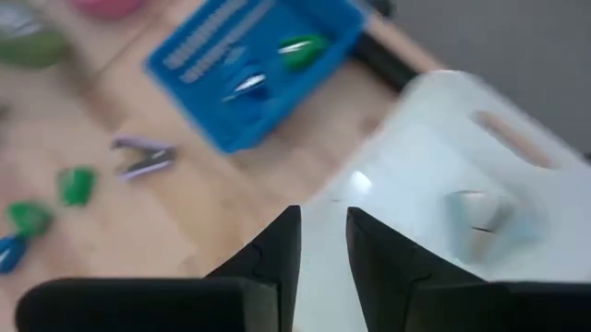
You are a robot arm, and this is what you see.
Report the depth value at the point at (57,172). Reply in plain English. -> It's 30.6 cm away.
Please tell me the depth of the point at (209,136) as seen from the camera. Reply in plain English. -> Around 22.7 cm.
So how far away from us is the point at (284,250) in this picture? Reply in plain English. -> I'd estimate 7.1 cm.
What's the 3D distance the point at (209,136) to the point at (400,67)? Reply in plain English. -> roughly 17.0 cm
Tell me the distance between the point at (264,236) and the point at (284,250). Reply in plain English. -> I get 1.0 cm.
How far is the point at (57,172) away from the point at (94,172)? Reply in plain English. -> They're about 4.3 cm apart.
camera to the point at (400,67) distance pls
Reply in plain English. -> I'd estimate 25.7 cm.
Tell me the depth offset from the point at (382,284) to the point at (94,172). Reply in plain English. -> 22.9 cm more distance.
